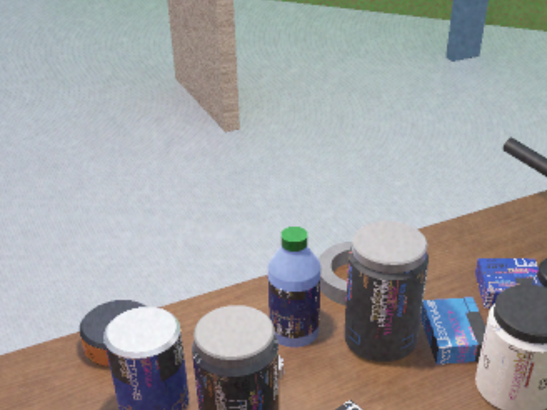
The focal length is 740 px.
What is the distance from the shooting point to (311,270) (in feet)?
2.659

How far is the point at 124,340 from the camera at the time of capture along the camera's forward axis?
71.5 centimetres

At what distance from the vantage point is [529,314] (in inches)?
28.43

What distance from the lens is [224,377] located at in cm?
65.5

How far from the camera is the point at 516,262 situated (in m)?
0.944

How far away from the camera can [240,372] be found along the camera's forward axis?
2.148ft

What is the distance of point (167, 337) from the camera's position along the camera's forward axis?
71.7 centimetres
